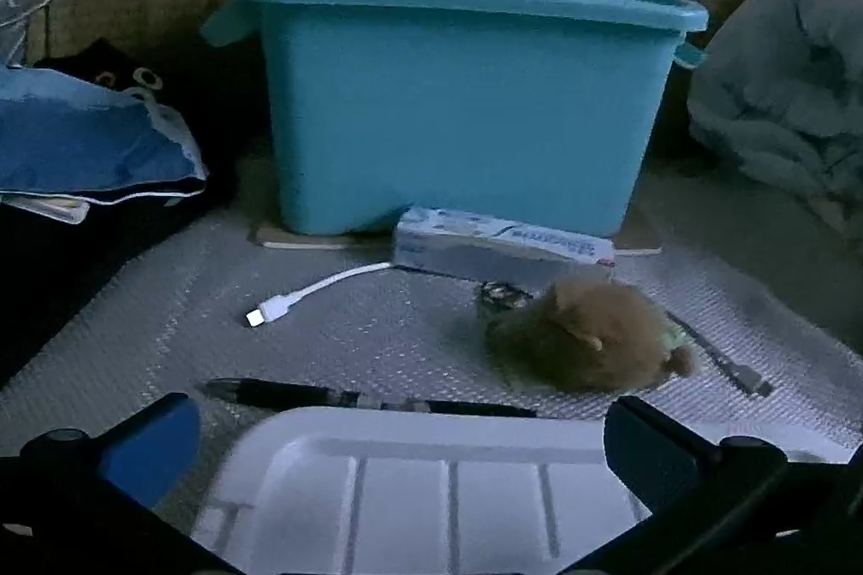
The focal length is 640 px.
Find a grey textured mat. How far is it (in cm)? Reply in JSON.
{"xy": [377, 340], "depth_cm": 30.2}
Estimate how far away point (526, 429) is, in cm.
23.2
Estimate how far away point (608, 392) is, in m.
0.272
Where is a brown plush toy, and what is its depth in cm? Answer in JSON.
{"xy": [591, 336], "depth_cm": 25.5}
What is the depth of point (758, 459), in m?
0.081
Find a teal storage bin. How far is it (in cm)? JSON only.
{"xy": [462, 101], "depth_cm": 33.3}
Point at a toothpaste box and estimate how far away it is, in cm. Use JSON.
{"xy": [501, 244], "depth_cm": 34.0}
